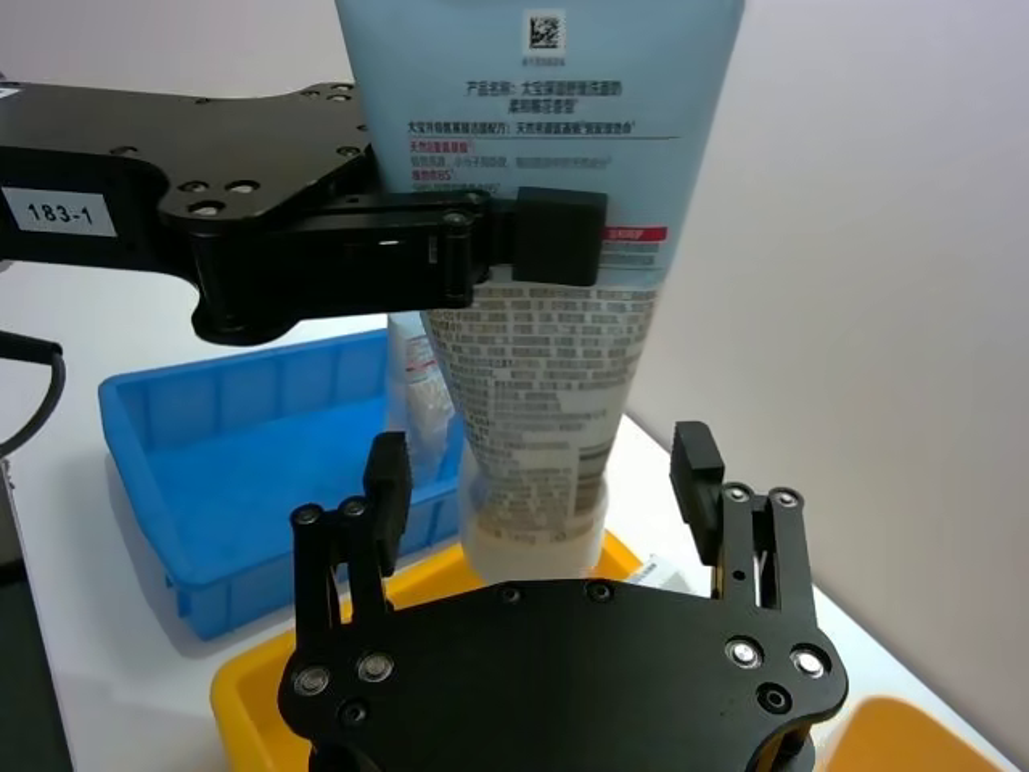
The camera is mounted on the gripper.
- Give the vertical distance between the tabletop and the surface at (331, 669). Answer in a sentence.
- Measured up from the tabletop, the surface at (331, 669) is at 10.9 in.
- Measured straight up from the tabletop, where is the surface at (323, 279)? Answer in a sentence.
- Measured up from the tabletop, the surface at (323, 279) is at 12.4 in.
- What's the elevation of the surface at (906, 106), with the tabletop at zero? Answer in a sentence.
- The surface at (906, 106) is 13.7 in above the tabletop.
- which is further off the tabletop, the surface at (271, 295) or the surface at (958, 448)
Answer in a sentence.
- Of the surface at (271, 295) and the surface at (958, 448), the surface at (271, 295) is higher.
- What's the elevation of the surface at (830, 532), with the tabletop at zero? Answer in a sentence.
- The surface at (830, 532) is 1.8 in above the tabletop.
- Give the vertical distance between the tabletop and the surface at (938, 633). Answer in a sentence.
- Relative to the tabletop, the height of the surface at (938, 633) is 1.4 in.
